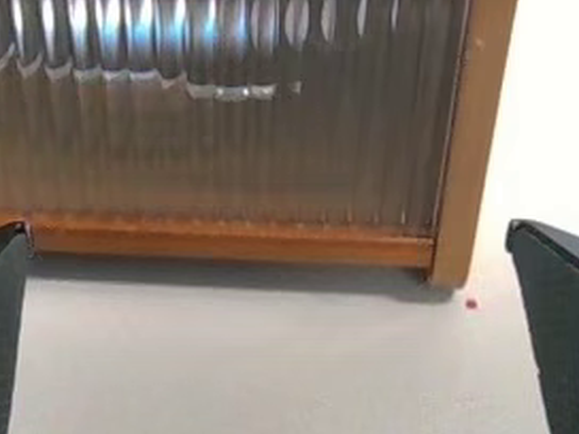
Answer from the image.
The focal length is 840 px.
Point column 64, row 56 is how far from the camera? In cm, please. 22.7 cm
What's the camera depth reading for point column 324, row 260? In cm, please. 26.0 cm
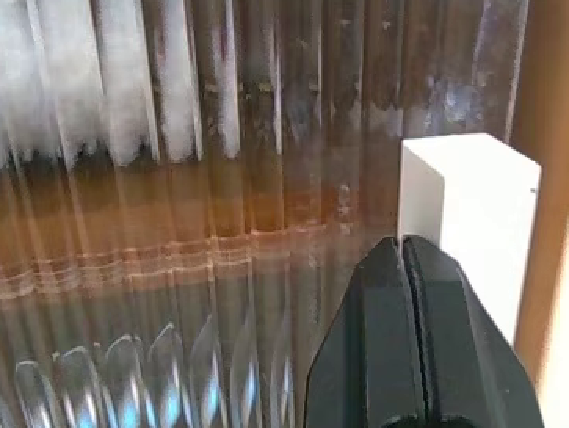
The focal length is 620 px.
Point column 315, row 416 is how far from the camera? In cm, please. 6.9 cm
What's the camera depth reading for point column 467, row 201? In cm, please. 10.0 cm
